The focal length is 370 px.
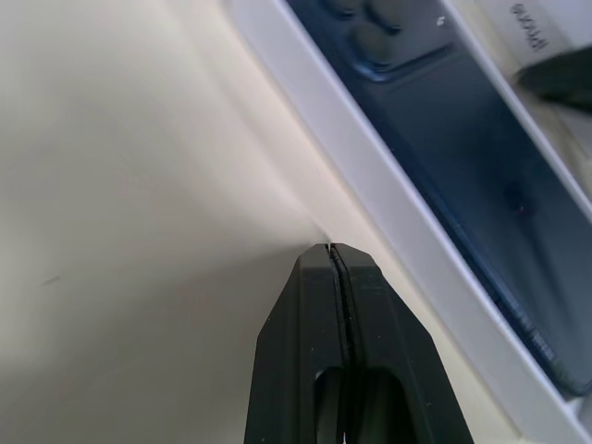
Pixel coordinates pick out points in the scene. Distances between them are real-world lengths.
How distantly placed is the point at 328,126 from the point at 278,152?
0.053 ft

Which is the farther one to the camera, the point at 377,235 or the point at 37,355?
the point at 377,235

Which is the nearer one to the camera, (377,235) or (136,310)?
(136,310)

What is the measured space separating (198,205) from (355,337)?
0.171 ft

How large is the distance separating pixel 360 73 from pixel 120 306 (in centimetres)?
8.7

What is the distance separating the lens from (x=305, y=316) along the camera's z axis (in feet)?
0.211

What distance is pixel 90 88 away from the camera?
0.089 metres

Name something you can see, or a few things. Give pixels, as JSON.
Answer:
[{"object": "table", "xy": [120, 232]}, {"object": "boxed phone", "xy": [462, 166]}]

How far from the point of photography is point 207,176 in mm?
94

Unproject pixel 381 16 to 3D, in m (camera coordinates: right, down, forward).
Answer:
(0.026, -0.064, 0.111)

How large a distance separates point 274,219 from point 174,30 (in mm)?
61

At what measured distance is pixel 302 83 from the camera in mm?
102

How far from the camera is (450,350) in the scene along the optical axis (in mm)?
107

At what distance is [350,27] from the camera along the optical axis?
10.4cm

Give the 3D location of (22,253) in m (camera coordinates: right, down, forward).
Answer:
(-0.058, 0.006, 0.075)

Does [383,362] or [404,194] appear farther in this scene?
[404,194]

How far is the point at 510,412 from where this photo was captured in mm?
108

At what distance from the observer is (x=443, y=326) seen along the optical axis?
10.7 cm
